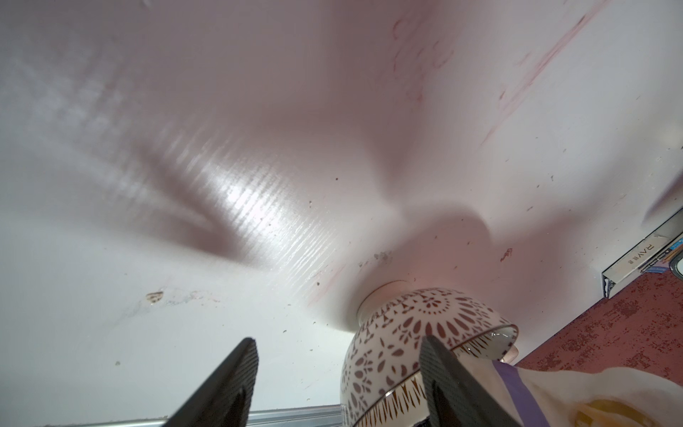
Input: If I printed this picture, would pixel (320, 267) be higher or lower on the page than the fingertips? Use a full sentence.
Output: In the picture, pixel (320, 267) appears higher than the fingertips.
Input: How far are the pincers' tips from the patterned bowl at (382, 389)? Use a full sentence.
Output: Right now, the patterned bowl at (382, 389) is 3.2 centimeters from the gripper tips.
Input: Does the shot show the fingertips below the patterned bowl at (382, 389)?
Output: No.
